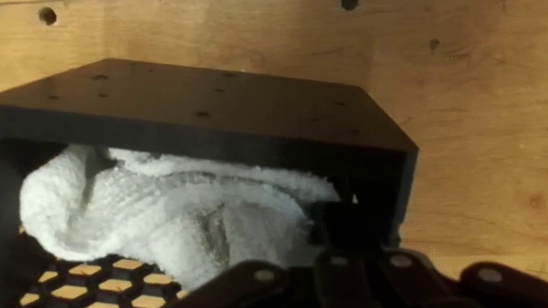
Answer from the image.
Q1. Please tell me the depth of point <533, 288> as seen from the camera.
A) 2 inches
B) 3 inches
C) 5 inches
A1. C

Q2. What's the depth to the black box at <202, 111>?
A) 4 inches
B) 7 inches
A2. B

Q3. Which of the two, point <488, 103> or point <132, 130>, is further from the camera?
A) point <488, 103>
B) point <132, 130>
A3. A

Q4. Please estimate how far point <95, 76> lies from the black box at <202, 111>. A rough figure will do.
A4. 3 inches

Q5. Camera-to-point <95, 76> range?
A) 13 inches
B) 9 inches
C) 6 inches
A5. B

